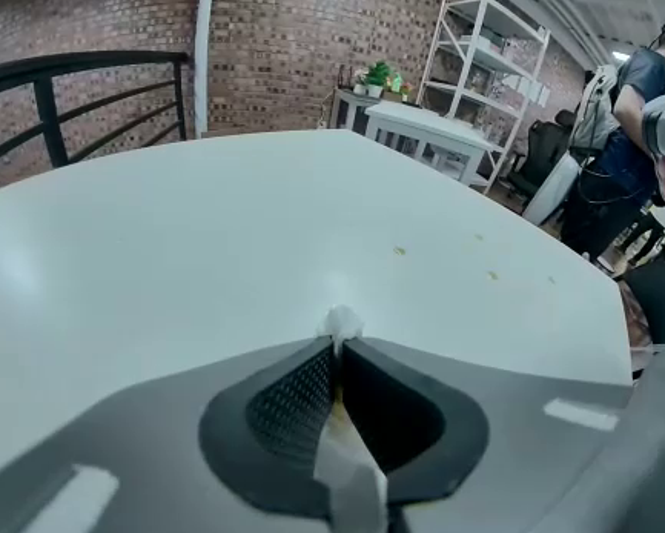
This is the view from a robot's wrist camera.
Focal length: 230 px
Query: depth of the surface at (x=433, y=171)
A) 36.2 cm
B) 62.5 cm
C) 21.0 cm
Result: A
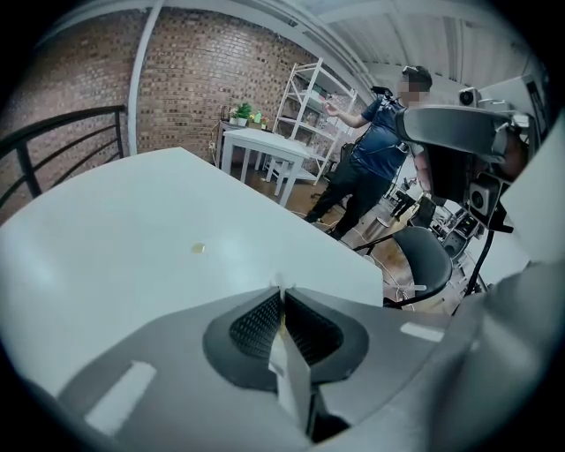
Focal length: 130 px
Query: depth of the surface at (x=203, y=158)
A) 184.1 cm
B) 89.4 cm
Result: A
